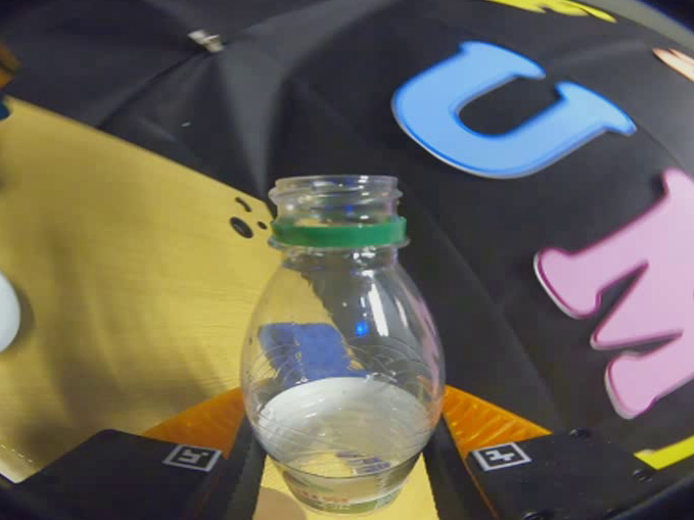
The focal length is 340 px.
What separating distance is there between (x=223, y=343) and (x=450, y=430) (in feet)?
0.97

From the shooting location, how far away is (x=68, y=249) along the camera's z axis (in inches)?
8.59

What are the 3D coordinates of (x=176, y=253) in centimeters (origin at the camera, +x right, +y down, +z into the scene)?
(-21.1, -0.9, 36.1)

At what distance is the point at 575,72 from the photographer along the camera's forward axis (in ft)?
1.19

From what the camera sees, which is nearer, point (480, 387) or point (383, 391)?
point (383, 391)

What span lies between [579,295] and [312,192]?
427 millimetres

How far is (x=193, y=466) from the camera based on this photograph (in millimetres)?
63

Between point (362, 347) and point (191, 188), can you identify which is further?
point (191, 188)

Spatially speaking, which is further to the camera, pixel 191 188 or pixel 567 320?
pixel 191 188

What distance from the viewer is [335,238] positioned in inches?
3.21

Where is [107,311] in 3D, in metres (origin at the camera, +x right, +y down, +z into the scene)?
(-0.210, 0.050, 0.225)

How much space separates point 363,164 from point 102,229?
0.41 m

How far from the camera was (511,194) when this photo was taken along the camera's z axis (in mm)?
415

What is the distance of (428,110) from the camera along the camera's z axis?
1.528 ft

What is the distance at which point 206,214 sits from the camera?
0.48 m

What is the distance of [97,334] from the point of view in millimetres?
202

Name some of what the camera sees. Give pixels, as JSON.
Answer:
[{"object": "clear water bottle", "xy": [341, 337]}]

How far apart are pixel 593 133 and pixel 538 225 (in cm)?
20.6
